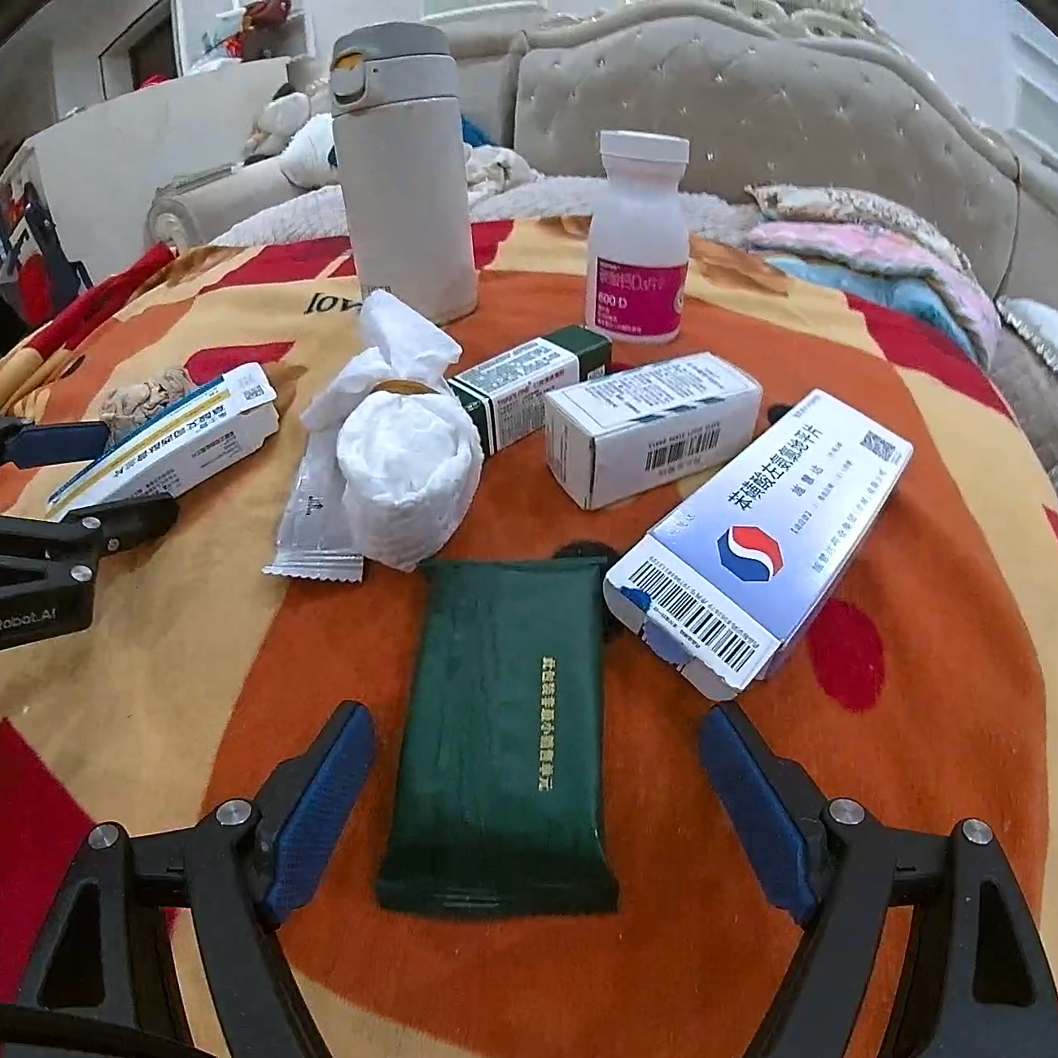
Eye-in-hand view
Tell me the width of the green pouch in the real world. Round it. 0.04m
How much distance lies between the blanket located at x=952, y=684 and the green pouch located at x=495, y=832, point to point? Round it. 0.14m
Q: distance between the blue-white box located at x=739, y=567 and the white bottle located at x=640, y=229? Round it. 0.16m
Which is at a greater distance from the camera, the white bottle located at x=640, y=229 or the green pouch? the white bottle
the depth at the blue-white box located at x=739, y=567? Round it. 0.12m
